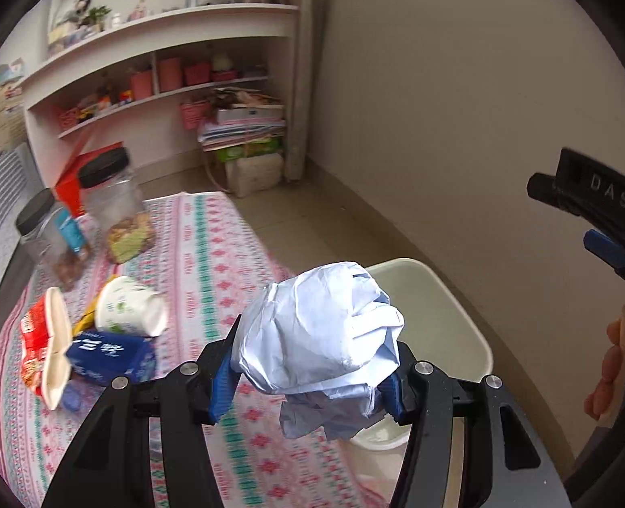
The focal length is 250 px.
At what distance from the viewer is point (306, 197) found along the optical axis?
96.0 cm

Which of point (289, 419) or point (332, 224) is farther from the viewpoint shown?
point (332, 224)

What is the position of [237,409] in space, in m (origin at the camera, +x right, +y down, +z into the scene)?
(-0.073, 0.154, 0.202)

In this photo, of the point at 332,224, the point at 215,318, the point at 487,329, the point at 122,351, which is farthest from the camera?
the point at 332,224

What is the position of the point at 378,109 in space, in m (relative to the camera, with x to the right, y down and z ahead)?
(0.195, -0.423, 0.617)

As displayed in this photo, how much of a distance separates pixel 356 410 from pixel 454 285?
0.605 m

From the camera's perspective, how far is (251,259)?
1.156 ft

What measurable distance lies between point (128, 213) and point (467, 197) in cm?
65.7

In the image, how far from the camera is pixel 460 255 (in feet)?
1.743

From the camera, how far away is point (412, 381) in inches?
2.81

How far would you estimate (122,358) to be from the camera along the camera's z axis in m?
0.172

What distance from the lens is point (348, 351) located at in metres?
0.069

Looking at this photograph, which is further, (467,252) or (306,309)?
(467,252)

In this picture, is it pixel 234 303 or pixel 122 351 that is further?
pixel 234 303

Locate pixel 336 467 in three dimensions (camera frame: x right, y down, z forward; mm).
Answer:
(24, 198, 165)

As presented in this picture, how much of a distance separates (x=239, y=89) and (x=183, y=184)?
0.514 m

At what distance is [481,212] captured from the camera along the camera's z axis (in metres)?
0.448

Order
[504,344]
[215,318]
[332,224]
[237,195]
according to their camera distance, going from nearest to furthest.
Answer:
[215,318] < [504,344] < [332,224] < [237,195]

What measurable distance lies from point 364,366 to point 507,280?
0.541 meters

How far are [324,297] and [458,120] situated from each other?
562 mm

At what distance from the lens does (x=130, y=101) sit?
0.661m

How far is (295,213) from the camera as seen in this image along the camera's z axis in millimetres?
881

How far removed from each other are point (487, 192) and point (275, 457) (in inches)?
22.71
